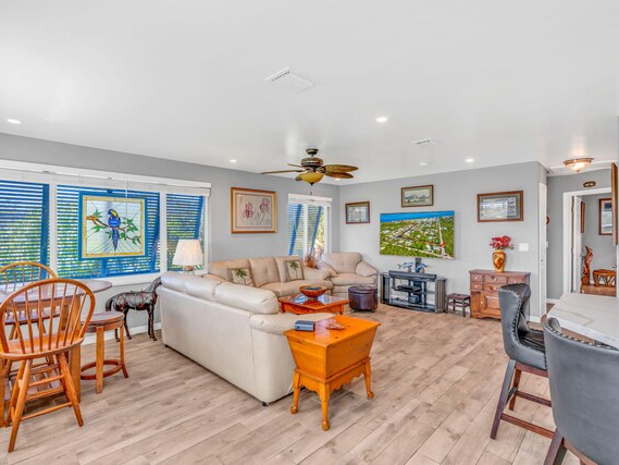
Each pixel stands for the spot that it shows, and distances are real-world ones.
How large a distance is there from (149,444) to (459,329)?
13.5ft

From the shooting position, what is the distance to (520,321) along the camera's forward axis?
7.54 ft

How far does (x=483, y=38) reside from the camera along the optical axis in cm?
193

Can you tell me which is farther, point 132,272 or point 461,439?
point 132,272

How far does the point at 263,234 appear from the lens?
6.36 metres

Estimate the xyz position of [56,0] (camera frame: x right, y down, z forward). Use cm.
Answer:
(-118, -108, 159)

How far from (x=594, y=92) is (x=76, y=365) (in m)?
4.62

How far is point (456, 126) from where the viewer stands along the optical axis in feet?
11.6

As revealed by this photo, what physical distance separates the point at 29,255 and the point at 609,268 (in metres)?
10.5

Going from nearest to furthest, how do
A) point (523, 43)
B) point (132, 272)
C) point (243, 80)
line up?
point (523, 43) < point (243, 80) < point (132, 272)

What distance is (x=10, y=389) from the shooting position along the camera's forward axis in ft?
9.48

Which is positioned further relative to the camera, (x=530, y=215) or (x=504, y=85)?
(x=530, y=215)

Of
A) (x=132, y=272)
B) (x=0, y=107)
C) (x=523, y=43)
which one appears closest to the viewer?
(x=523, y=43)

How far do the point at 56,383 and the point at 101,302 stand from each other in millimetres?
1541

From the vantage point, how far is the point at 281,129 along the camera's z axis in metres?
3.60

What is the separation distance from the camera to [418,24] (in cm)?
181

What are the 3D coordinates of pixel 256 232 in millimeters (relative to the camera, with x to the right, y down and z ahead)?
(-968, 1, 6191)

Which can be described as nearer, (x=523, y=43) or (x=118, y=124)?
(x=523, y=43)

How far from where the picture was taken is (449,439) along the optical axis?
7.59 ft

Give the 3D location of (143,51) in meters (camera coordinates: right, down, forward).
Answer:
(-1.00, -1.09, 2.05)

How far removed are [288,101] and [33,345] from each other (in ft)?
8.52

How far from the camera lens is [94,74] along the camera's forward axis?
234cm

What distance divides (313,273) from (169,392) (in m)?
3.78
